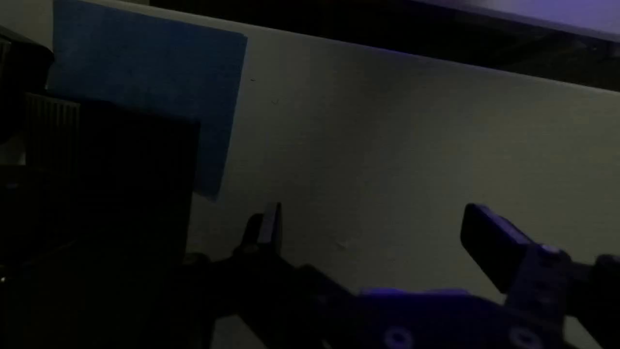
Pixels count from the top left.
Please determine how far apart point (414, 248) and point (531, 282) are. Use centimeters. Roughly is fine. 31 cm
Which is at less depth: point (601, 60) or point (250, 102)? Point (250, 102)
What's the depth of point (103, 68) in this frame in centimeters? Roughly is fine. 41 cm
I'm wondering how far point (384, 237) is from point (250, 102). Use centimeters. Roughly is fine. 23 cm
